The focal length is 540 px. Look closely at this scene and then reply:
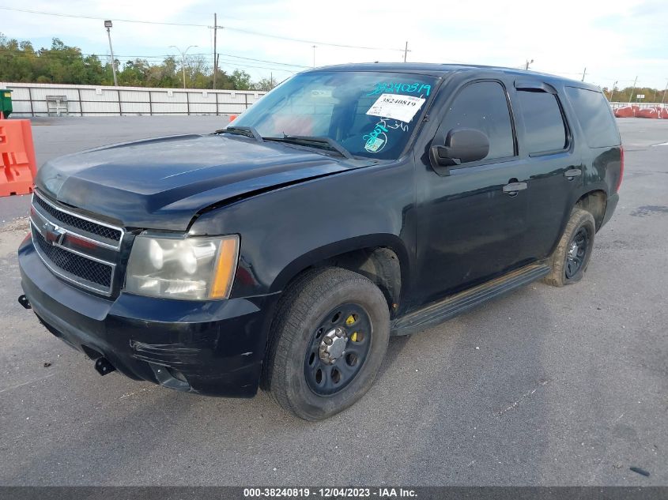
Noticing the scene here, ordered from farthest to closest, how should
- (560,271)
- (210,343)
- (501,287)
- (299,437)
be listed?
(560,271)
(501,287)
(299,437)
(210,343)

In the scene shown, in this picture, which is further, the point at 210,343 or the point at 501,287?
the point at 501,287

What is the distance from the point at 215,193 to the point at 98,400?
1.52 m

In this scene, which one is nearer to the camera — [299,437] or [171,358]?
[171,358]

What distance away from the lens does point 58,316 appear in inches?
105

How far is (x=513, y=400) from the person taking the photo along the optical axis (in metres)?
3.22

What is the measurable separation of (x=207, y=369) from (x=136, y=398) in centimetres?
95

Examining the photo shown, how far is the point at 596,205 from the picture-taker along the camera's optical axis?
17.5 feet

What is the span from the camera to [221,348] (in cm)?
237

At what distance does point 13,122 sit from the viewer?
27.2ft

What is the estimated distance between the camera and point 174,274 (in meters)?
2.35

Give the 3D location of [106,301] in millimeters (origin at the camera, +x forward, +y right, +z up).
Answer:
(2467, -1040, -235)

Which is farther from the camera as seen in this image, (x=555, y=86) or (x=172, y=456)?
(x=555, y=86)

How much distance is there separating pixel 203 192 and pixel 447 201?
153 cm

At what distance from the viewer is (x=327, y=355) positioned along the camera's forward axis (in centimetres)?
294

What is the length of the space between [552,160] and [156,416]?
3.42 metres

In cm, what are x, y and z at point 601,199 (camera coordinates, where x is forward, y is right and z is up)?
(530, 263, 50)

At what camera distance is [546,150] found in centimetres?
426

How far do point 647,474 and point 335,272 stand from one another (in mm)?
1816

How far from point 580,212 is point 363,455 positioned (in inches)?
134

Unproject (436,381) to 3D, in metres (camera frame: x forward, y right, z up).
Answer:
(3.43, 0.65, -0.83)

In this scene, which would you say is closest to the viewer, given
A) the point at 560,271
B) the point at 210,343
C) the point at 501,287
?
the point at 210,343

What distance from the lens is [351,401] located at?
10.1 feet
